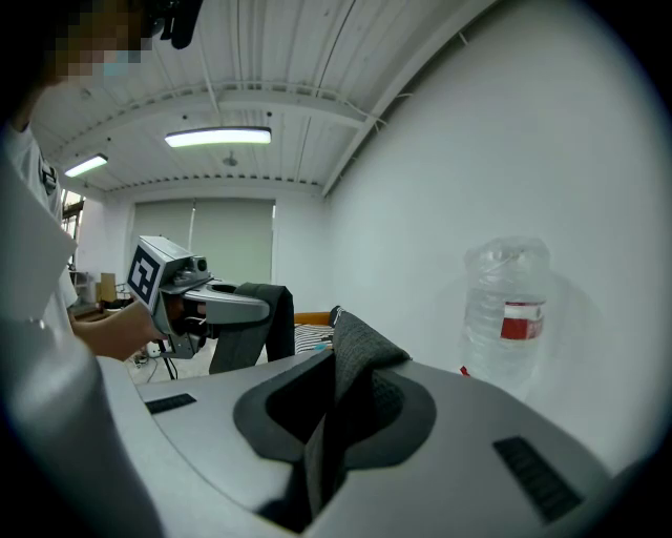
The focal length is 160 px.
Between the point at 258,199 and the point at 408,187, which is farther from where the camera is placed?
the point at 258,199

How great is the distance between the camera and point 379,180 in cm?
136.1

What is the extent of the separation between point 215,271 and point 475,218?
3.573 metres

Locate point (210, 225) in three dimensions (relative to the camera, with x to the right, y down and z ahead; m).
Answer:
(-2.500, -0.870, 2.484)

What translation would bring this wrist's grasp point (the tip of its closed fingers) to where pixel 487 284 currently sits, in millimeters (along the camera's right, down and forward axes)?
(407, -16, 231)

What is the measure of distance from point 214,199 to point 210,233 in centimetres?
68.9

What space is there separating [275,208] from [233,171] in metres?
1.030

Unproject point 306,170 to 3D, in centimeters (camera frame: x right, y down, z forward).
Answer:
(-59.7, -173.1, 244.6)

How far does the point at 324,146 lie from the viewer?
1.841 metres

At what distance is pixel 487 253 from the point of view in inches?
13.47

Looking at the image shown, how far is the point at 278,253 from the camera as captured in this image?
9.171 ft

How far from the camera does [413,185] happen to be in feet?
3.159

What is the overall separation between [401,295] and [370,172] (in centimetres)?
131.2

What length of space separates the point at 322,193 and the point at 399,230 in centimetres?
233.4

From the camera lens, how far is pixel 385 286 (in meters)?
1.247

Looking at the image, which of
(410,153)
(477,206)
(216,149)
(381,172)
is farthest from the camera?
(216,149)

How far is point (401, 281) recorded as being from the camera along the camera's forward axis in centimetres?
107.9

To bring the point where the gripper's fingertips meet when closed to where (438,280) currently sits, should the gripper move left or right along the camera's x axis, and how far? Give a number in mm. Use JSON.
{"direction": "right", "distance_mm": 544}

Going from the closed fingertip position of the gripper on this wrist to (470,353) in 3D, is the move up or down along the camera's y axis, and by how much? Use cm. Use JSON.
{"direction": "down", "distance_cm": 20.1}

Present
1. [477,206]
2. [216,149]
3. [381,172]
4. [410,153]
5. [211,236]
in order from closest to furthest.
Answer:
[477,206] → [410,153] → [381,172] → [216,149] → [211,236]

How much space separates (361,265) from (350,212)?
783 mm

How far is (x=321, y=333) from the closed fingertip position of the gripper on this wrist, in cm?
191.4

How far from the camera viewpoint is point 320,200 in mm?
3030

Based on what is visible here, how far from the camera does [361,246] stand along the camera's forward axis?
5.476ft

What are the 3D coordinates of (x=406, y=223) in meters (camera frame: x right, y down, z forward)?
(0.465, -0.332, 1.037)

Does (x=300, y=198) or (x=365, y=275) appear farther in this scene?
(x=300, y=198)

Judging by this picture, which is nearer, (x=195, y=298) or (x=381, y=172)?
(x=195, y=298)
